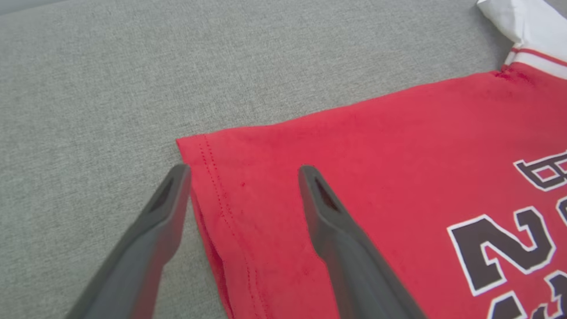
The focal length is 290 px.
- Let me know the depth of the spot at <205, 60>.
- Approx. 19.6 cm.
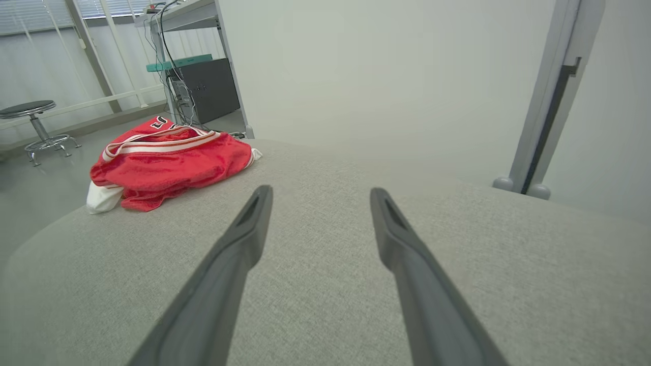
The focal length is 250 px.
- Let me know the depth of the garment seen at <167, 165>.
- Approx. 36.7 cm.
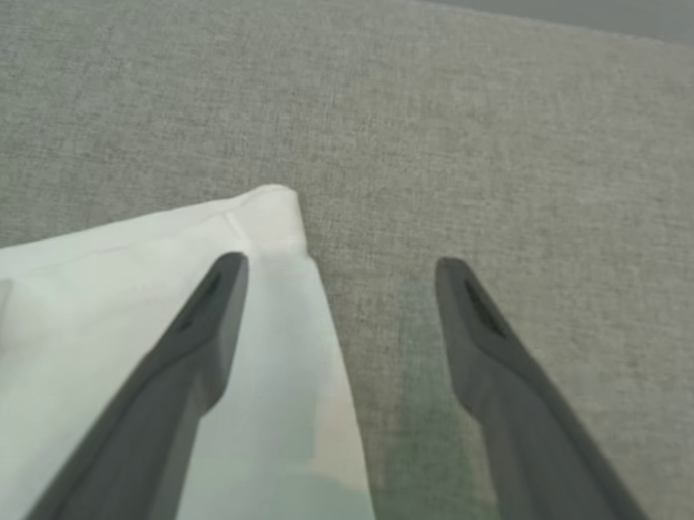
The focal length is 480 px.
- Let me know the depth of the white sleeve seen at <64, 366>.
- Approx. 11.4 cm.
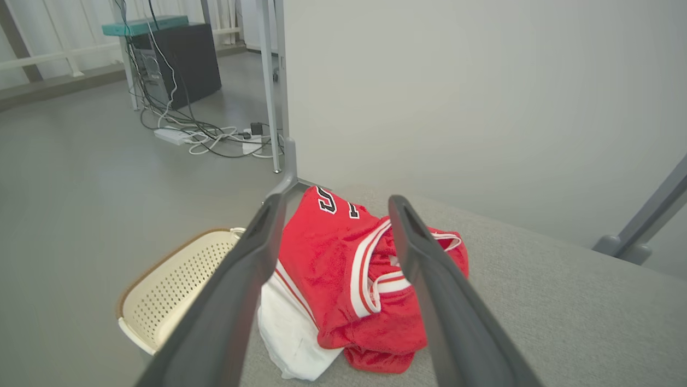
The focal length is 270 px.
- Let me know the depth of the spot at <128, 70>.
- Approx. 122.0 cm.
